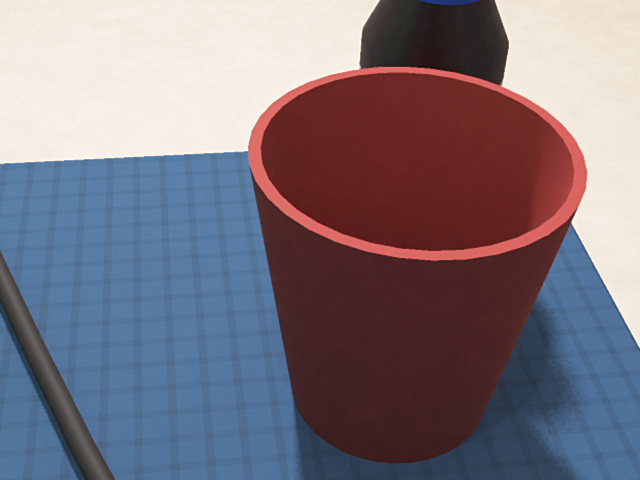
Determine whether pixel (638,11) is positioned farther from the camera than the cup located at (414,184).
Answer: yes
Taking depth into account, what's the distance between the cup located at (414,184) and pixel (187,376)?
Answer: around 8.5 cm
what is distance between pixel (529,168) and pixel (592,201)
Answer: around 157.9 cm
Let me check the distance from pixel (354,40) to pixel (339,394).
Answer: around 201.5 cm
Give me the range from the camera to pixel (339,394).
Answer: around 24.9 cm
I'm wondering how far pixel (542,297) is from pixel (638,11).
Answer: around 223.4 cm
